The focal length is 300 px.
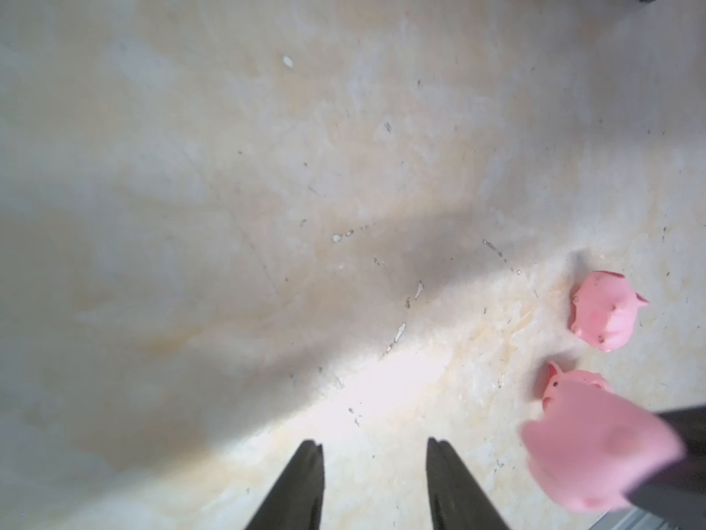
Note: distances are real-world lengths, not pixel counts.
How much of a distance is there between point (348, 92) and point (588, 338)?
0.630 feet

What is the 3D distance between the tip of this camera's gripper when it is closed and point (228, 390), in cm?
5.5

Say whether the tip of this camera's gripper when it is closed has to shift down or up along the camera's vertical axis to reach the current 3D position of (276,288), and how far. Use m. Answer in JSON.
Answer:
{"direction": "up", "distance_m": 0.045}

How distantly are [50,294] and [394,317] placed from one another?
4.71 inches

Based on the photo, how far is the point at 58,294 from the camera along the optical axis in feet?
0.303

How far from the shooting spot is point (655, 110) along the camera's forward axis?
211 millimetres

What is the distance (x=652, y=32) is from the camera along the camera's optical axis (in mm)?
203

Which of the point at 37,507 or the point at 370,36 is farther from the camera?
the point at 370,36

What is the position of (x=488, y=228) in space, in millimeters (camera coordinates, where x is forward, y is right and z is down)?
(157, 73, -18)

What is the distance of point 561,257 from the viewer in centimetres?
18.1

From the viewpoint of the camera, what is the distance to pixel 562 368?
18.8 cm

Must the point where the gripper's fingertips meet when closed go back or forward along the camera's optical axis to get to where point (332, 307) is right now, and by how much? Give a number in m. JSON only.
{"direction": "forward", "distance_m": 0.033}

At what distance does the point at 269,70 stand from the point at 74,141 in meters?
0.064

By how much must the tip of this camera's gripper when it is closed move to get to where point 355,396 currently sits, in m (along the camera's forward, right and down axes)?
(0.039, -0.002, 0.002)

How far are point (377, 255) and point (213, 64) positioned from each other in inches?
3.47

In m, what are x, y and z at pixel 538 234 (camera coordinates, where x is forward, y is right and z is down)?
(0.172, 0.110, -0.016)

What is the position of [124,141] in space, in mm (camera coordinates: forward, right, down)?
(97, -71, -36)

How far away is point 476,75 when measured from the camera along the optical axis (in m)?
0.148

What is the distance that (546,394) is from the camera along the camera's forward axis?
17.2cm

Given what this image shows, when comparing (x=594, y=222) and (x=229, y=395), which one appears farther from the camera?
(x=594, y=222)

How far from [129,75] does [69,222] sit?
1.81 inches

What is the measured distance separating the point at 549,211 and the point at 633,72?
4.69 inches

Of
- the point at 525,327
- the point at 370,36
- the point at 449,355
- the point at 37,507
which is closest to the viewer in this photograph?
the point at 37,507

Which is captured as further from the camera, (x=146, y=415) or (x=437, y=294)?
(x=437, y=294)

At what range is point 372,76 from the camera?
0.127 m

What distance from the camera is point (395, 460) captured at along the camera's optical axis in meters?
0.142

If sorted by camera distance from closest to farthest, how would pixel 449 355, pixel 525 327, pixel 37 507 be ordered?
pixel 37 507
pixel 449 355
pixel 525 327
